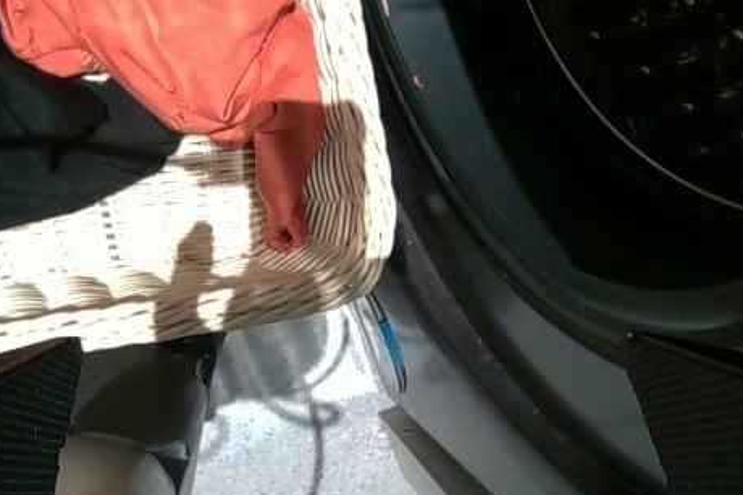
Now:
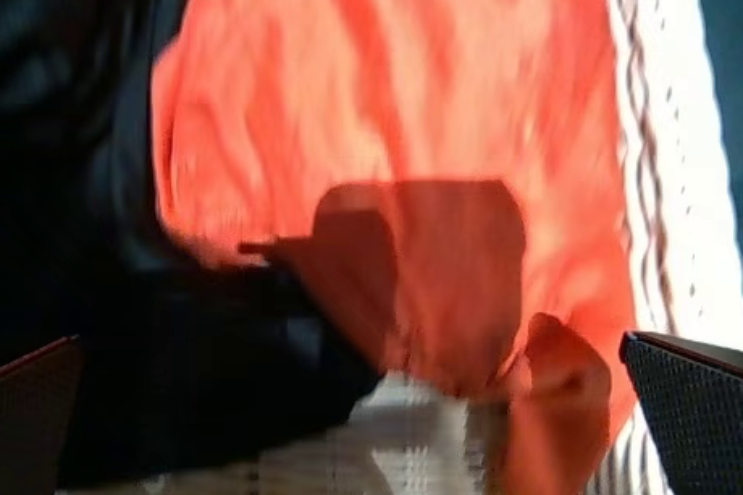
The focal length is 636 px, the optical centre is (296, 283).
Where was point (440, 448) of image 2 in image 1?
[233, 155]
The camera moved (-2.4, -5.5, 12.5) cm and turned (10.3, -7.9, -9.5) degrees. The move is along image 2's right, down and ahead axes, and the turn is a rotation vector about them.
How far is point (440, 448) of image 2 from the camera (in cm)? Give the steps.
Same point in image 1: (233, 155)
Lens distortion: small
Corrected for the turn = (233, 155) rotated by (-10.3, 7.9, 9.5) degrees = (333, 270)
Parallax in y = 270 - 448 = -178 px
Pixels from centre = 270 - 283 = -13 px
Depth = (focal length * move down - pixels from centre * move ahead) / parallax = (636 * (-5.5) - (-13) * 12.5) / (-178) = (-3498 - (-162.5)) / (-178) = -3335.5 / (-178) = 18.7 cm
